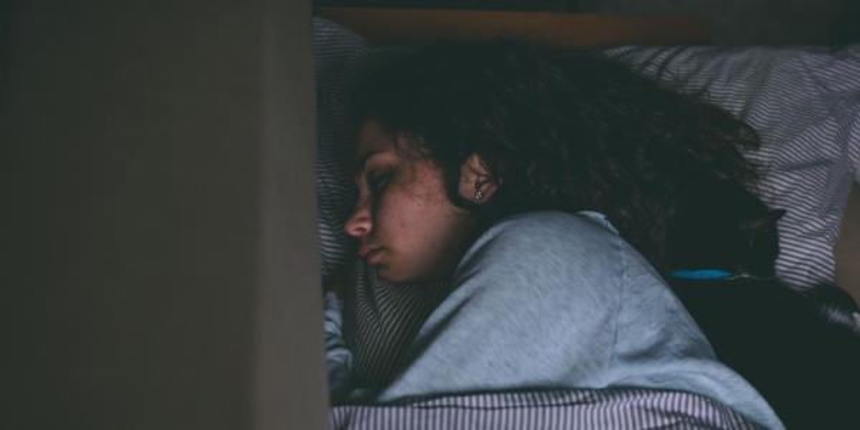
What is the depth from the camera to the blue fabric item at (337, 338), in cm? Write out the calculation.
Opposite edges: (330, 291), (340, 398)
Actual size across the view ≈ 14.0 cm
Size in pixels = √((340 − 330)² + (398 − 291)²) = 107 px
Focal length ≈ 650 px
Distance from the camera = focal length × actual size / size in pixels = 650 × 14.0 / 107 = 85.0 cm
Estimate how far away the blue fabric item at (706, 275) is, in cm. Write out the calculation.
Opposite edges: (671, 274), (734, 274)
Actual size across the view ≈ 8.2 cm
Size in pixels = 734 − 671 = 63 px
Distance from the camera = focal length × actual size / size in pixels = 650 × 8.2 / 63 = 84.6 cm
